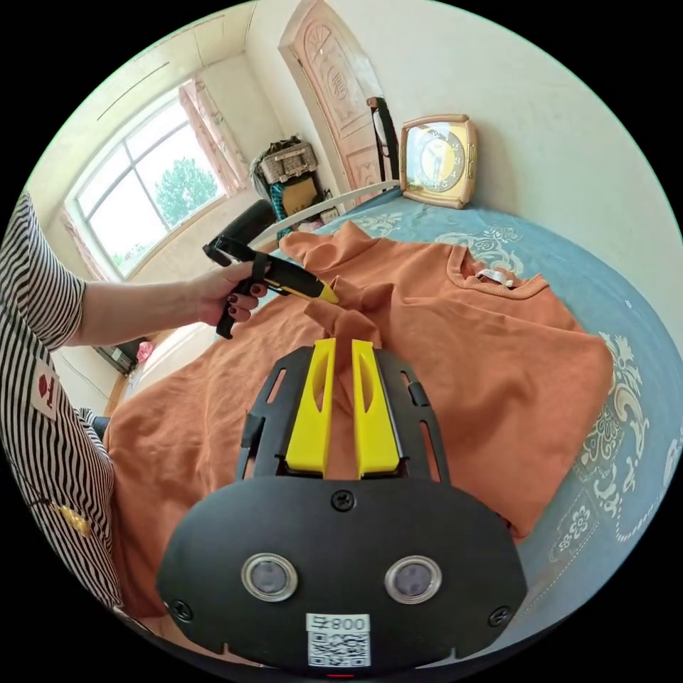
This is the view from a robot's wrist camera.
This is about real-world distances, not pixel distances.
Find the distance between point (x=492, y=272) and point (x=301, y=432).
40.0 cm or so.
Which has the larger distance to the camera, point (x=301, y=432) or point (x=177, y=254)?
It's point (x=177, y=254).
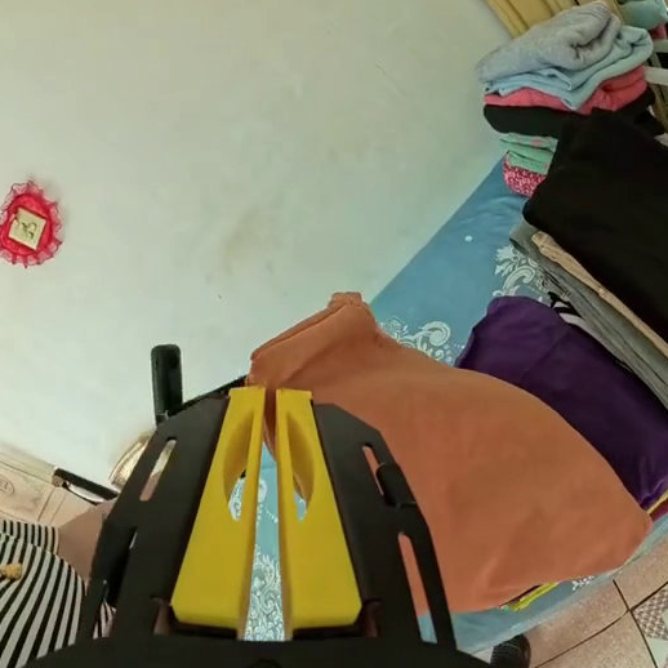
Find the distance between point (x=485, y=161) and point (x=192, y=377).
122.3 cm or so.
